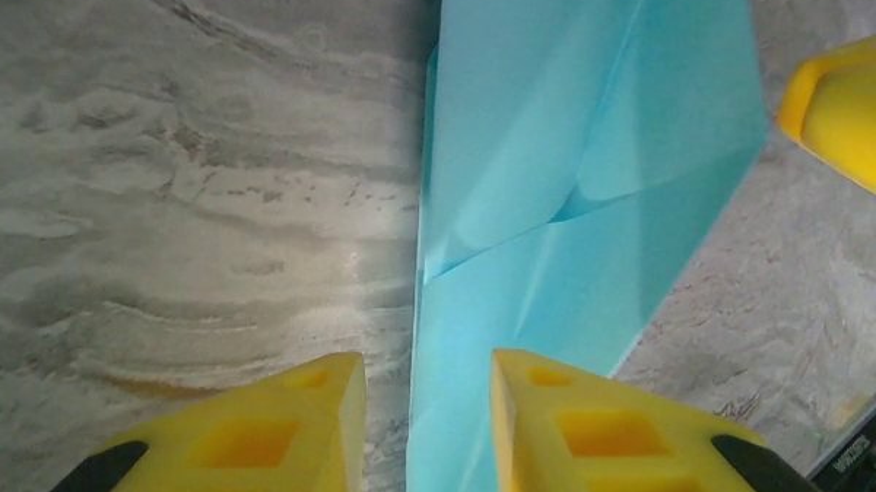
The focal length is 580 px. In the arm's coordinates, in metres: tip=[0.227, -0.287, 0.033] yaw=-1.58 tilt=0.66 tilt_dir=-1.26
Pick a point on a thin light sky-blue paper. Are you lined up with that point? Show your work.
Thin light sky-blue paper: at (594, 121)
Where the gripper would land, going straight down: (359, 328)
Error right in the picture ~ 0.064 m
Error up in the picture ~ 0.034 m
Picture right, in the arm's axes = (cos(yaw), sin(yaw)) = (cos(-1.58), sin(-1.58)) = (-0.009, -1.000)
Picture up, in the arm's axes = (-sin(yaw), cos(yaw)) = (1.000, -0.009)
Move = error right * picture right + error up * picture up = 0.064 * (-0.009, -1.000) + 0.034 * (1.000, -0.009) = (0.033, -0.064) m
New position = tip + move = (0.227, -0.287) + (0.033, -0.064) = (0.260, -0.351) m
Length of the move = sqrt(0.033**2 + (-0.064)**2) = 0.072 m
Lined up (within 0.02 m)? 0.072 >= 0.02, so no
